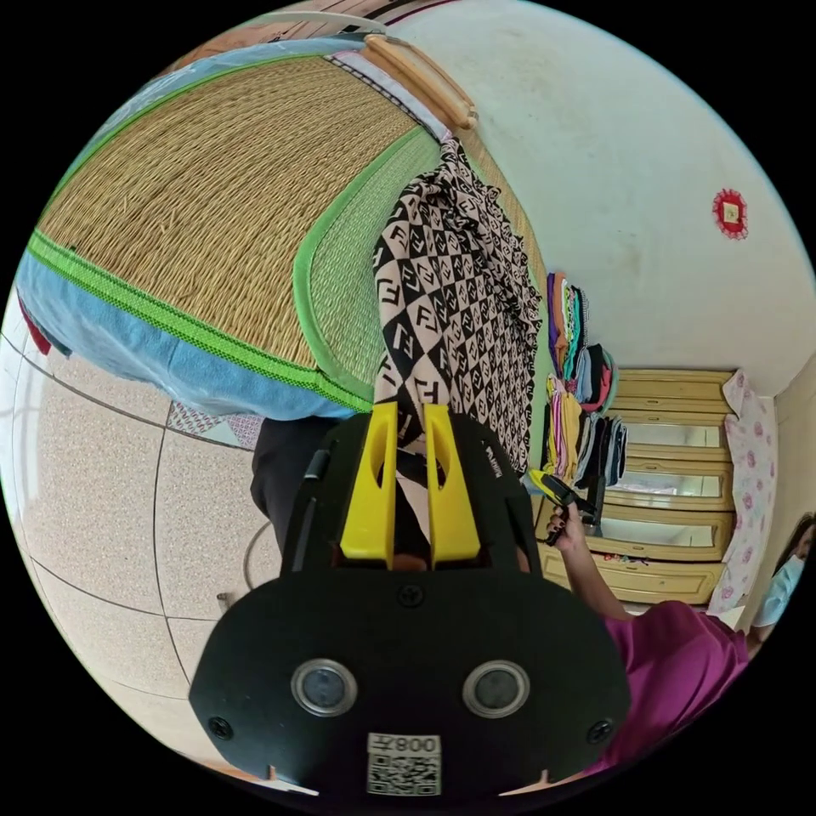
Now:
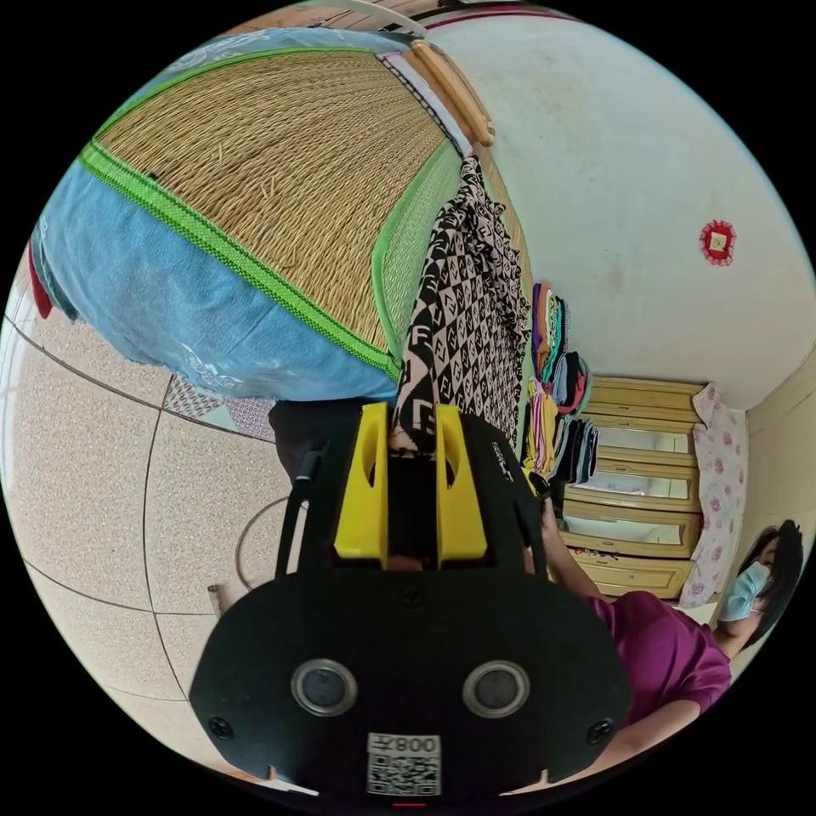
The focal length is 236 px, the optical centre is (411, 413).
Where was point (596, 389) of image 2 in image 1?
[623, 383]
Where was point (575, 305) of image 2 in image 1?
[593, 294]
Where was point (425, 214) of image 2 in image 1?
[381, 203]
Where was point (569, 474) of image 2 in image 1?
[596, 477]
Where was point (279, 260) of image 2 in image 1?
[176, 292]
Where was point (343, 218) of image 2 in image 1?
[257, 227]
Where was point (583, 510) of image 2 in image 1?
[613, 513]
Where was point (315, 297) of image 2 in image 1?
[217, 320]
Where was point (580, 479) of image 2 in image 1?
[609, 481]
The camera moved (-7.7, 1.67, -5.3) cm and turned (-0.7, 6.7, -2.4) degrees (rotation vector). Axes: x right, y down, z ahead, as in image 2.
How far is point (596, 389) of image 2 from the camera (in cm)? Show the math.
Same point in image 1: (623, 383)
Lens distortion: too large to triangulate
Estimated depth ≈ 186.9 cm
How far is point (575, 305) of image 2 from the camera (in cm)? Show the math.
Same point in image 1: (593, 294)
Lens distortion: too large to triangulate
Estimated depth ≈ 128.7 cm
